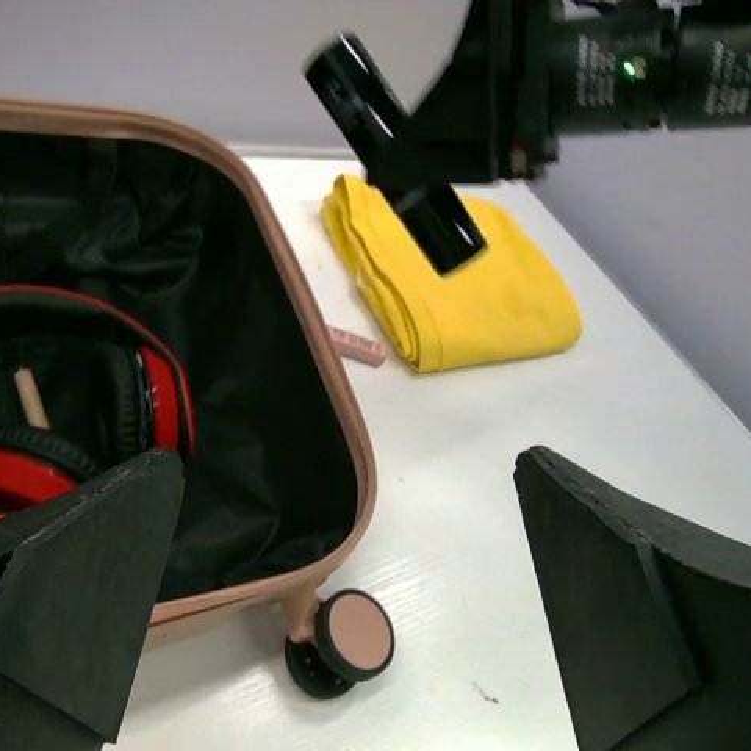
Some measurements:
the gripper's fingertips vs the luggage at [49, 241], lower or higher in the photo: lower
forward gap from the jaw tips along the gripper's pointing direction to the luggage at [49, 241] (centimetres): 32
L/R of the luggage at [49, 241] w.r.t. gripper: left
